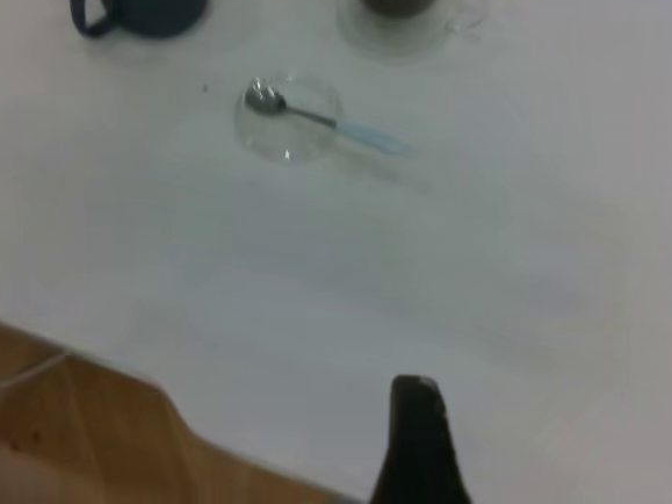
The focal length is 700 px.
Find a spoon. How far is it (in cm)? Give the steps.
Location: (261, 96)
Opposite edges: (247, 90), (395, 155)
Apparent size = √((395 − 247)² + (155 − 90)²) = 162 px
Real size ≈ 13.4 cm
Distance = focal length × real size ÷ apparent size = 700 × 13.4 ÷ 162 = 57.9 cm
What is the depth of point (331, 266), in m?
0.51
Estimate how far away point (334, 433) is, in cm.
45.9
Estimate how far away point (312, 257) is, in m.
0.52
